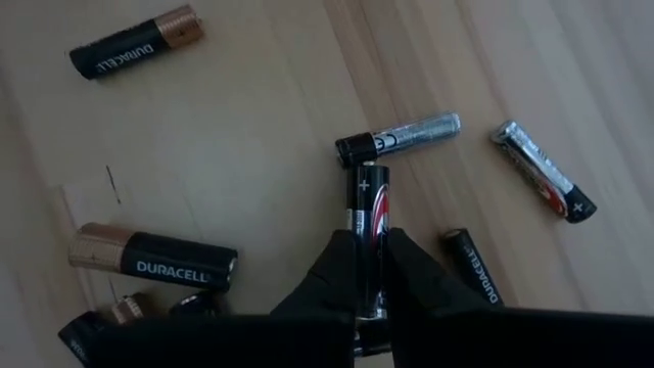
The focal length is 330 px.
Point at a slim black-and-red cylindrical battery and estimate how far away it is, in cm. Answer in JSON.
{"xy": [369, 175], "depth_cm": 10.5}
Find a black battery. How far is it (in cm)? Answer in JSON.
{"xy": [457, 241], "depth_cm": 11.2}
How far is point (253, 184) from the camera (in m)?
0.12
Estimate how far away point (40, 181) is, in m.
0.11
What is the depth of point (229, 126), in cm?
11.7
